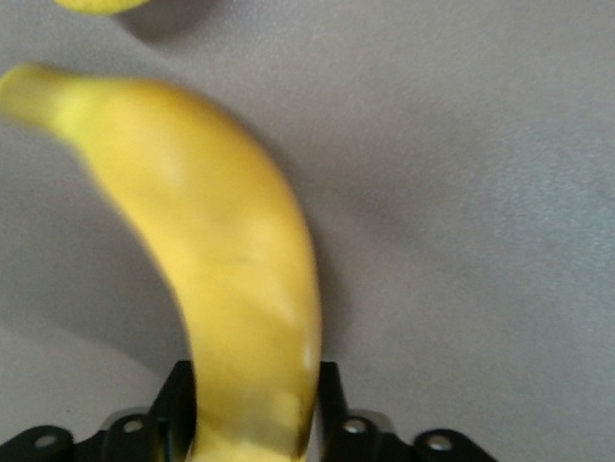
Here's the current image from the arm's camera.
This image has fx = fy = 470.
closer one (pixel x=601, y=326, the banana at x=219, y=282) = banana at x=219, y=282
